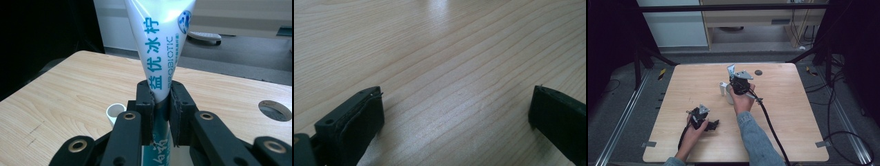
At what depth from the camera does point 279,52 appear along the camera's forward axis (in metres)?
1.595

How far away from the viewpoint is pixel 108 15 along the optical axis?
1464mm

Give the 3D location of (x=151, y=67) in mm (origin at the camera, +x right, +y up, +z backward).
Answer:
(3, 8, -82)

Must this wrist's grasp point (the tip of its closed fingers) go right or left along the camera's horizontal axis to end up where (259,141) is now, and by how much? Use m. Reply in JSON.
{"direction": "right", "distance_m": 0.034}

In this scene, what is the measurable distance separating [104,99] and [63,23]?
1255 millimetres

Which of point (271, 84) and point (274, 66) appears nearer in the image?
point (271, 84)

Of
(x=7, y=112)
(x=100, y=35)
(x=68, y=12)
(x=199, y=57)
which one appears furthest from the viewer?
(x=199, y=57)

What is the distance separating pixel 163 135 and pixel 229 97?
268mm

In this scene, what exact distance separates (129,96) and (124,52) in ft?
4.532

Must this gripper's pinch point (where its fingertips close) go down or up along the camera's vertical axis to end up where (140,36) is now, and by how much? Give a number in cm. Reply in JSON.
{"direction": "up", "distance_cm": 3.0}

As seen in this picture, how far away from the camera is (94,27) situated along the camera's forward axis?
134.4cm

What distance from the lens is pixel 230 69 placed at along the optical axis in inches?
55.71

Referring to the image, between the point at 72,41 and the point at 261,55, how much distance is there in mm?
1924

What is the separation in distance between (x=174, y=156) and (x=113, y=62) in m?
0.312

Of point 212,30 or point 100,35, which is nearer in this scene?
point 212,30

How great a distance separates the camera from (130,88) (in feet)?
1.147

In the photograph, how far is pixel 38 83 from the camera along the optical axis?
38.8cm

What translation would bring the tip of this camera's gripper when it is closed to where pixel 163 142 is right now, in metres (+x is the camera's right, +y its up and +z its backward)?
(0.003, -0.033, 0.015)

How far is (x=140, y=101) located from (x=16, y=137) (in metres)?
0.311

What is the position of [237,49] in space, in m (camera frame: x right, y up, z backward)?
(1.045, 0.377, -1.686)

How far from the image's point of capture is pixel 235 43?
179.2 cm

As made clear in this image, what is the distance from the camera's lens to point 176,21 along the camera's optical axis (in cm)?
7.2

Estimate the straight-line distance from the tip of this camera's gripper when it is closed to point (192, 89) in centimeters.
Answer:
24.3

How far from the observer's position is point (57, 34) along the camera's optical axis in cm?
126.4

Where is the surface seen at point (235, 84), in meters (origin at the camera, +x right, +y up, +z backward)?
(0.205, -0.004, -0.338)

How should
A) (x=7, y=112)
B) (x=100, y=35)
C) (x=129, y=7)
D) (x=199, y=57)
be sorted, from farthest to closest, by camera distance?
(x=199, y=57) → (x=100, y=35) → (x=7, y=112) → (x=129, y=7)

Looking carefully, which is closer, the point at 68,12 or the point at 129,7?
the point at 129,7
